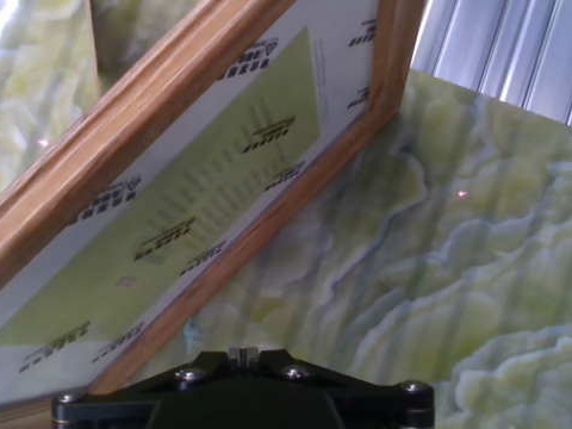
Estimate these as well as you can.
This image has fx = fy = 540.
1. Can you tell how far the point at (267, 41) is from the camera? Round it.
22 cm
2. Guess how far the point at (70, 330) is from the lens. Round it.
28 cm
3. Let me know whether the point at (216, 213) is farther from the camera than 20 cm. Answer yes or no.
Yes
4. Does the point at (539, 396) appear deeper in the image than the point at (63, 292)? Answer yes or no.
Yes
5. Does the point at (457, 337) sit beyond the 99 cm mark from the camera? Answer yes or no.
No
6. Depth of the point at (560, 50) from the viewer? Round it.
46 cm
